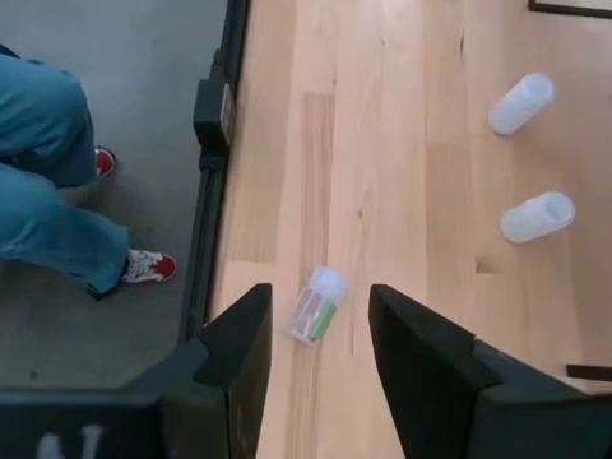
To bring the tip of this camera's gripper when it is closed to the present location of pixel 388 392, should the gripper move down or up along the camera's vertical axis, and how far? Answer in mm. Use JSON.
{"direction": "down", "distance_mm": 20}

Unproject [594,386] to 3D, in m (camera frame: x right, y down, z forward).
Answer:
(0.254, 0.139, 0.374)

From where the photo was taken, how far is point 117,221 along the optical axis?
1.187m

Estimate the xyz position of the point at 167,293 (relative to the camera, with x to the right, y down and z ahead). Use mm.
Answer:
(-384, 178, 1134)

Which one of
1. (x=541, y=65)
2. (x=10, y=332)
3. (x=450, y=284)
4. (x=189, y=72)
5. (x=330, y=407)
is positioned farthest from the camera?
(x=189, y=72)

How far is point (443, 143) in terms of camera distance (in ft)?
1.400

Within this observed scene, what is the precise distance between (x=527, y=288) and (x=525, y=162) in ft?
0.425

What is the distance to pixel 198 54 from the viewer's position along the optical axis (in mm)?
1359

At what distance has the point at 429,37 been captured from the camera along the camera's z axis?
1.511 feet

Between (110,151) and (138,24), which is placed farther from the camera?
(138,24)

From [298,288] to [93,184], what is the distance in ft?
3.488

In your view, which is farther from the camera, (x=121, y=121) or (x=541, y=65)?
(x=121, y=121)

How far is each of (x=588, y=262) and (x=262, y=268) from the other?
12.28 inches

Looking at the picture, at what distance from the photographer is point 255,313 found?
0.083 meters

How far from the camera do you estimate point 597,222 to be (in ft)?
1.374

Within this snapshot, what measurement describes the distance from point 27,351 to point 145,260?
1.306 feet

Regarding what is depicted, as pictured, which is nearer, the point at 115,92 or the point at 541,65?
the point at 541,65

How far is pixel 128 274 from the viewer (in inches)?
40.75

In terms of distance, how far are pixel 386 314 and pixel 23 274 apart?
129.8 centimetres

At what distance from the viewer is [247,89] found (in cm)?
42.4

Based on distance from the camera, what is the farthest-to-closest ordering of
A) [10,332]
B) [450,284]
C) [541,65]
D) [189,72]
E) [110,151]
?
[189,72] → [110,151] → [10,332] → [541,65] → [450,284]

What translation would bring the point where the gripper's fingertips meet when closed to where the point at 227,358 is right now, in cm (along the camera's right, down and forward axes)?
(-1.8, 0.2, -4.5)

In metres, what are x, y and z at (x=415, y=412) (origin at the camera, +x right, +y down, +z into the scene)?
(0.021, 0.036, 0.083)

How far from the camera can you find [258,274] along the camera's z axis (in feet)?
1.227

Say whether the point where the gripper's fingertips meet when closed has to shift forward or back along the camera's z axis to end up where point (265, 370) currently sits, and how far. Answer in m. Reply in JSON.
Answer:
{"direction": "back", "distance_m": 0.021}

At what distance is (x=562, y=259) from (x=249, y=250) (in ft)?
0.980

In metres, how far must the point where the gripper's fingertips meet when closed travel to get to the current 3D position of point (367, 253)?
0.284
